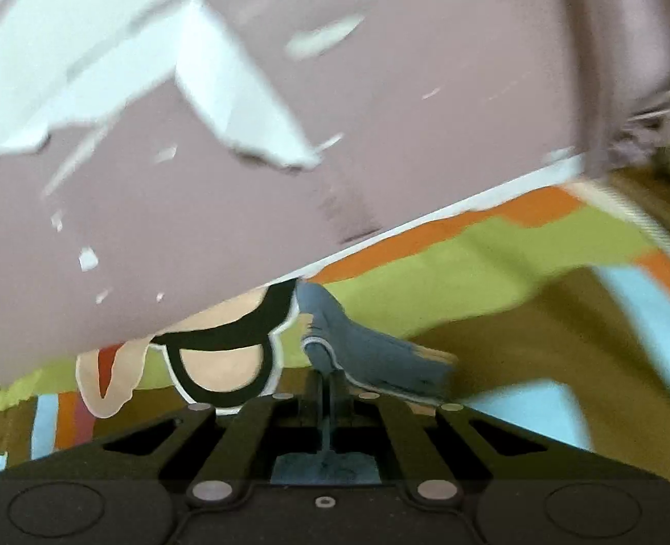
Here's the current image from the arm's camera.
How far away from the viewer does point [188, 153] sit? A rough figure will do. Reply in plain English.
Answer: Estimated at 33 centimeters.
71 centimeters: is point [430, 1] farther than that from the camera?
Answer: No.
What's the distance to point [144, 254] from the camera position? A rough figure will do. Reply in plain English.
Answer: Estimated at 38 centimeters.
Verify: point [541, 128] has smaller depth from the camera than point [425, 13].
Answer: No.
